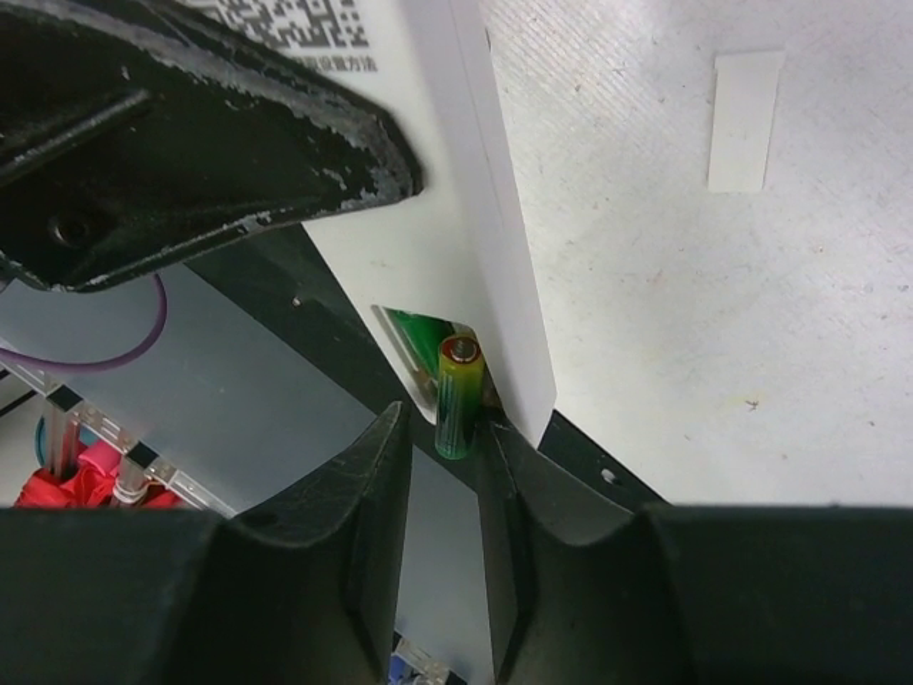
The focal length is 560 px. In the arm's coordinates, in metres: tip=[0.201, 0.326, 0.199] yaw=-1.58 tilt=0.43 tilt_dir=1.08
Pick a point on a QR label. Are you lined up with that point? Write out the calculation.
QR label: at (321, 34)
Going straight down, the gripper lands at: (442, 411)
Offset right in the picture ≈ 0.002 m
Offset up in the picture ≈ 0.095 m
Picture right, in the arm's axes = (cos(yaw), sin(yaw)) = (cos(-1.58), sin(-1.58)) = (-0.009, -1.000)
Picture up, in the arm's axes = (-sin(yaw), cos(yaw)) = (1.000, -0.009)
Move = offset right * picture right + offset up * picture up = 0.002 * (-0.009, -1.000) + 0.095 * (1.000, -0.009) = (0.095, -0.003) m
New position = tip + move = (0.201, 0.326) + (0.095, -0.003) = (0.296, 0.323) m
Length of the move = sqrt(0.095^2 + (-0.003)^2) = 0.095 m
Lined up (within 0.02 m)? 0.095 >= 0.02, so no
